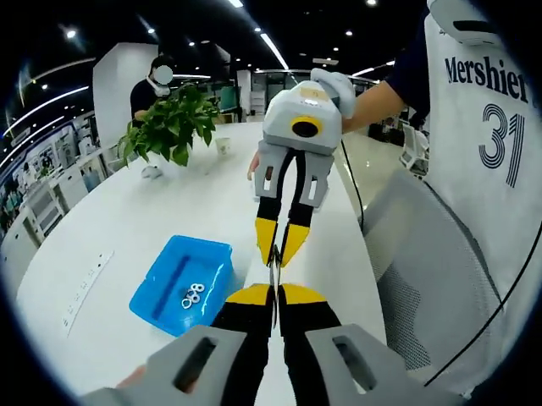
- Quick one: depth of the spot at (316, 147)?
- 17.1 cm.
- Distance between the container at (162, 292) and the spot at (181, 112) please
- 48.0 cm.
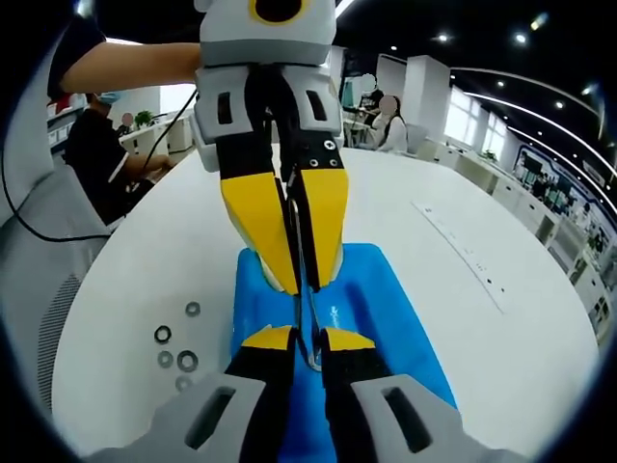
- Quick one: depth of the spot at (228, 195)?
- 7.1 cm.
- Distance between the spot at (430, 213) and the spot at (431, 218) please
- 2.1 cm.
